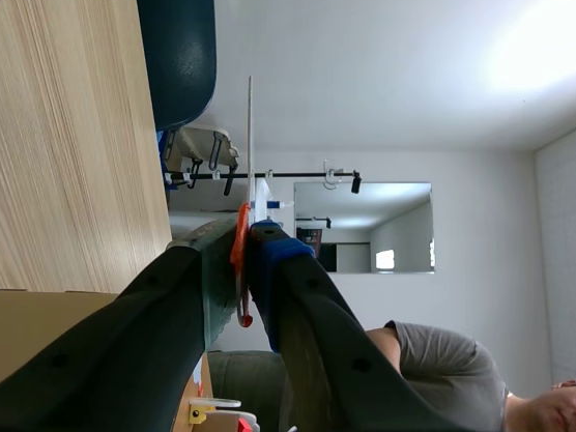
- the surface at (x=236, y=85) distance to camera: 5.9ft.
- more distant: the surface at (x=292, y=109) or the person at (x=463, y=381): The surface at (x=292, y=109).
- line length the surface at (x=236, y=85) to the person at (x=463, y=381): 4.8ft.
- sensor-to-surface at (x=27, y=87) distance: 0.9ft.
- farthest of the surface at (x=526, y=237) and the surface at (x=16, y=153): The surface at (x=526, y=237).
